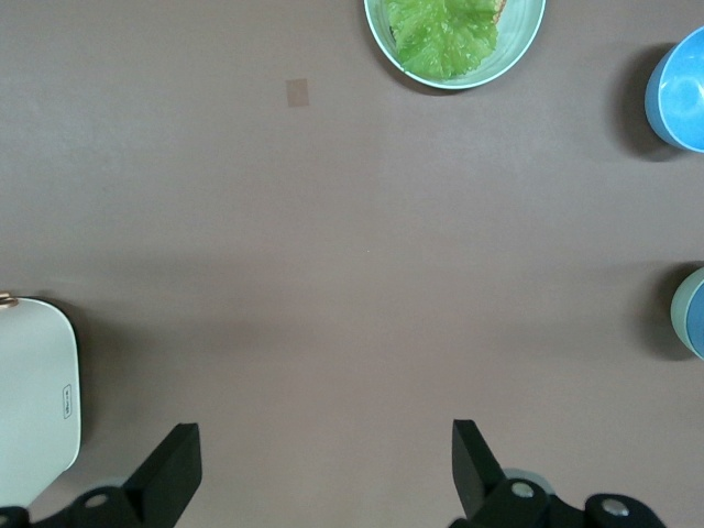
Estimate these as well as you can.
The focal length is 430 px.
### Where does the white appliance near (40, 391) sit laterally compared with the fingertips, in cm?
My estimate is 33.1cm left.

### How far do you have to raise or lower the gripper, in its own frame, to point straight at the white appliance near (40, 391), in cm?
Go 9.5cm down.

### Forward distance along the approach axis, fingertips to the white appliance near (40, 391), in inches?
Around 11.2in forward.

